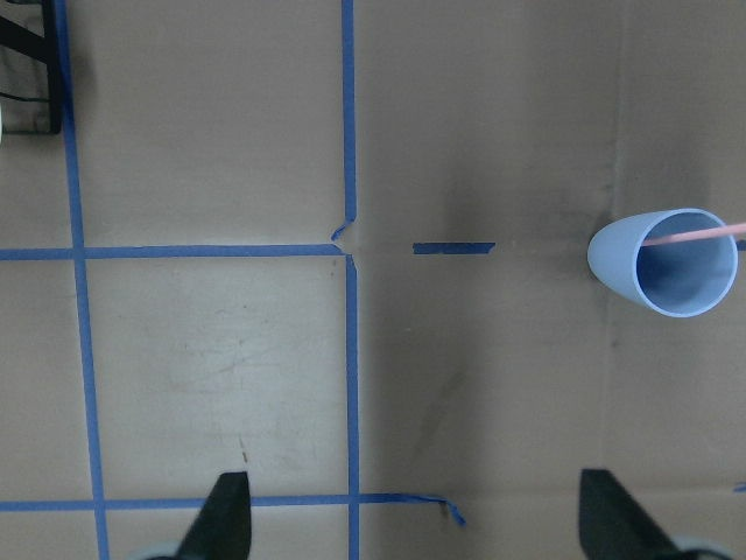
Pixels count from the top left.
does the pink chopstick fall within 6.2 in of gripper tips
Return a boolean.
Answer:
False
